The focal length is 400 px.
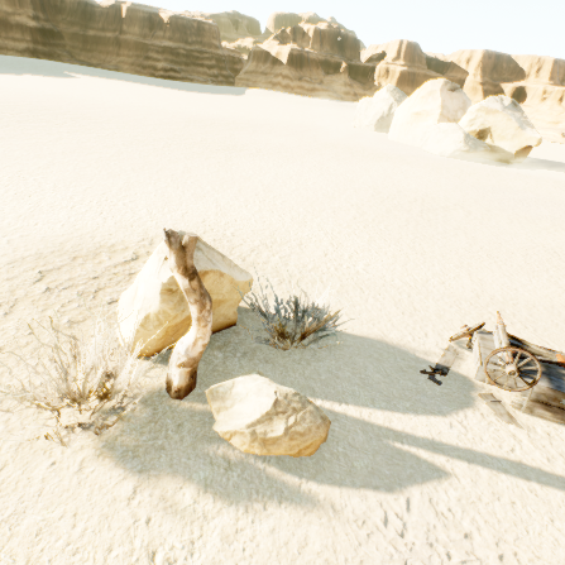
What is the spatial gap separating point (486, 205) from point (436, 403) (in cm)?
1457

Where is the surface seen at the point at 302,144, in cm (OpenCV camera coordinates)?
(136, -955, 2718)

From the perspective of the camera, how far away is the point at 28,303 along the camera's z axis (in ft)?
22.7

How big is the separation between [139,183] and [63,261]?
644 cm

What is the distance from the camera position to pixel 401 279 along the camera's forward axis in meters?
9.87

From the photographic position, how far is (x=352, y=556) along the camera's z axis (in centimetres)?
414

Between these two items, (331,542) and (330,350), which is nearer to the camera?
(331,542)

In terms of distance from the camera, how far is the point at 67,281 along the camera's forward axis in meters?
7.74

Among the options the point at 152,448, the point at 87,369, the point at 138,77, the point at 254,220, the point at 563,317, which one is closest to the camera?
the point at 152,448

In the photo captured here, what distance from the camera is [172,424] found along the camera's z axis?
5.18 m

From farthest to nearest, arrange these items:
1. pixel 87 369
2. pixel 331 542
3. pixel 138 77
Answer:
1. pixel 138 77
2. pixel 87 369
3. pixel 331 542

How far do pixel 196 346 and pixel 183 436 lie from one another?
1068mm

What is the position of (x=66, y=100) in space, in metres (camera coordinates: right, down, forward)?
(-18.42, -15.55, 32.70)

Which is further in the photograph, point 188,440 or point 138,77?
point 138,77

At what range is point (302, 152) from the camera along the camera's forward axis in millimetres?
24415

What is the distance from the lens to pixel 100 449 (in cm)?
472

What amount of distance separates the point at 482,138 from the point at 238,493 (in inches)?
1376

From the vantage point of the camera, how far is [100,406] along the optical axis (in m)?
5.25

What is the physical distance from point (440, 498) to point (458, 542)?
1.55 ft

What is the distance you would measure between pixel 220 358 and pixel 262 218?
693 centimetres

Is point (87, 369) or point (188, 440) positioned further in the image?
point (87, 369)

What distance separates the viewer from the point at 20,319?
6535mm

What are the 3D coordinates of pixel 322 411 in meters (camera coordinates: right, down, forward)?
(0.50, 1.59, 5.22)
